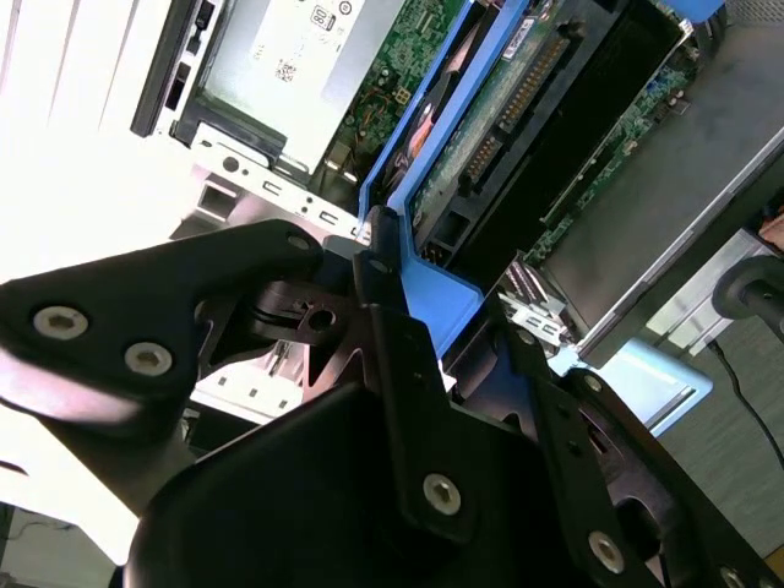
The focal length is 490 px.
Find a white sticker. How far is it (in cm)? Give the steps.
Location: (303, 33)
Edge pixels: (263, 19), (341, 50)
Size in the image = sqrt((341 - 263)^2 + (50 - 19)^2) = 84 px
Actual size ≈ 4.3 cm
Distance from the camera = focal length * actual size / size in the image = 490 * 4.3 / 84 = 25.1 cm
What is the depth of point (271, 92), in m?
0.27
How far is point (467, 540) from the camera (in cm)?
6.2
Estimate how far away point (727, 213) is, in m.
0.31
